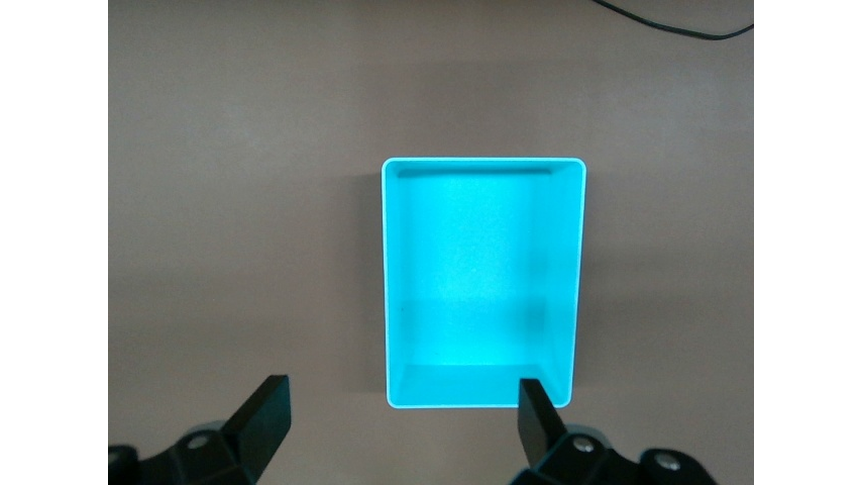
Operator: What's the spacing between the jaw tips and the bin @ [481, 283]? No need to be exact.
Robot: 42 cm.
